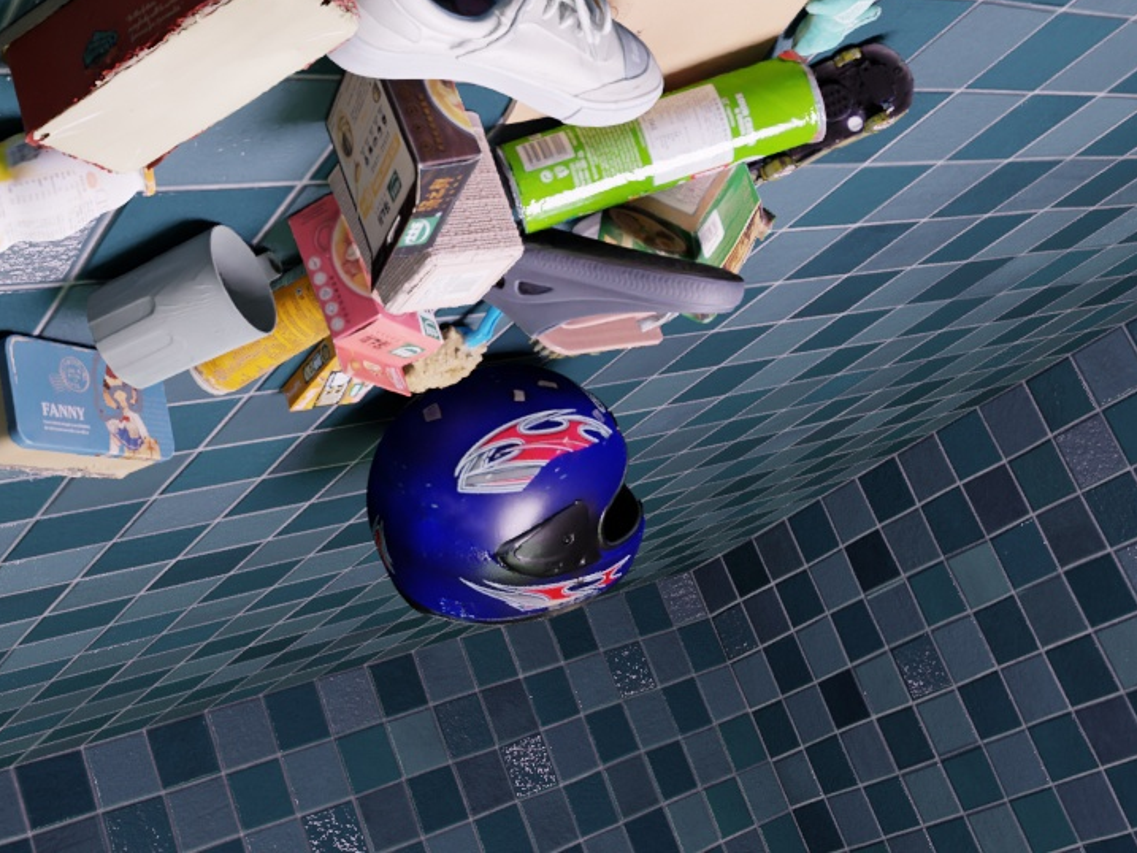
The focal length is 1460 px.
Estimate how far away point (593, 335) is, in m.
1.399
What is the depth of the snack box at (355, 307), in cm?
106.7
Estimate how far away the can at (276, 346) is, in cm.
113.3
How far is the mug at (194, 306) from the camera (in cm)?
103.4
